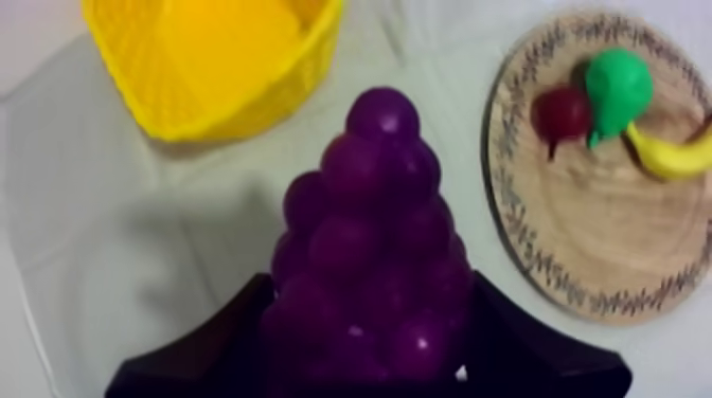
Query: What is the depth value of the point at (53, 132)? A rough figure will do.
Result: 15 inches.
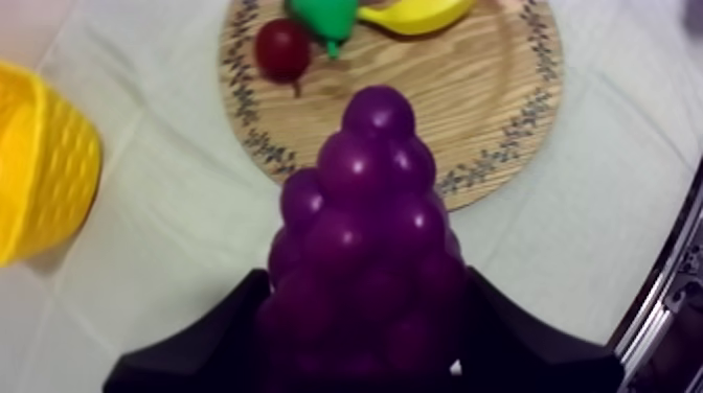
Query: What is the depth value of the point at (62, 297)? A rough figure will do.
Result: 15 inches.
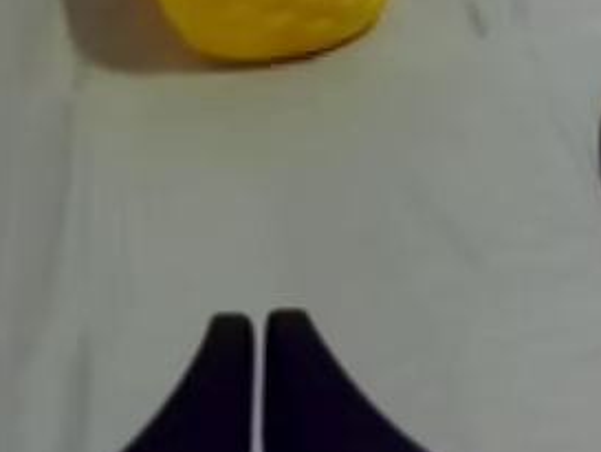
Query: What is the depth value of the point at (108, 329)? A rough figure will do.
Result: 15 inches.
